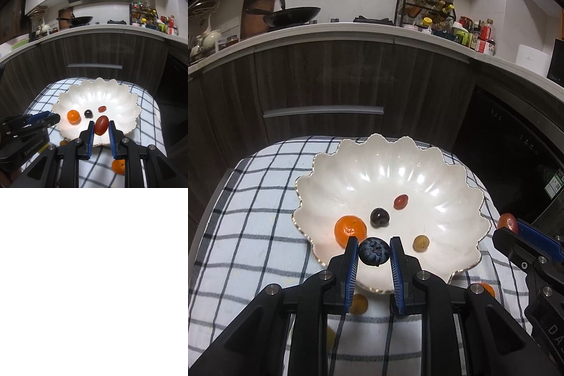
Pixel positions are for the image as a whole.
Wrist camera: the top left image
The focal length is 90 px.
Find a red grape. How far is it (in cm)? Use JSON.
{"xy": [101, 125], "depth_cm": 11.3}
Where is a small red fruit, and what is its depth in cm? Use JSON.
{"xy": [101, 108], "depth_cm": 31.4}
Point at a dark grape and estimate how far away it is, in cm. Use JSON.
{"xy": [88, 113], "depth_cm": 29.1}
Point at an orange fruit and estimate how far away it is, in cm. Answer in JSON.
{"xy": [73, 116], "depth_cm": 26.9}
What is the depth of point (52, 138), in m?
0.247
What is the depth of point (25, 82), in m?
0.705
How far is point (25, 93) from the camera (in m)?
0.737
